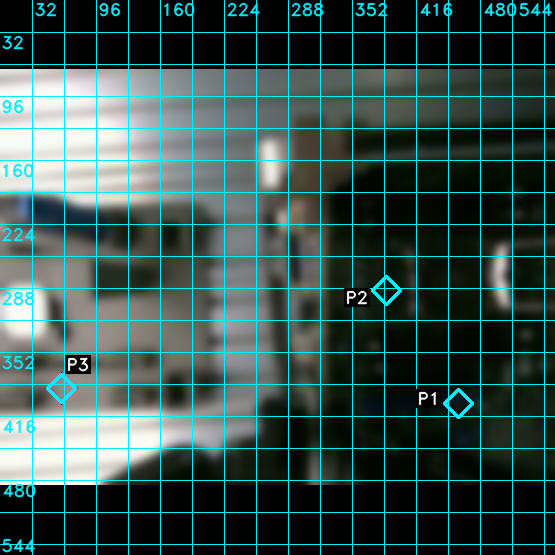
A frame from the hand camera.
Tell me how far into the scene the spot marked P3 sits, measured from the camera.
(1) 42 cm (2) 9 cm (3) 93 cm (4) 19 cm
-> 1
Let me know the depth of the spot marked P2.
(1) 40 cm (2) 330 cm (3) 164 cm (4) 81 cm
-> 1
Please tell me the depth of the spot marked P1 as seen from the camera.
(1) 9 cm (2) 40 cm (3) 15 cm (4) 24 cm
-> 2
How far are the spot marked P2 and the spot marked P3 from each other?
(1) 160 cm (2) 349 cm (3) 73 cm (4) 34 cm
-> 4
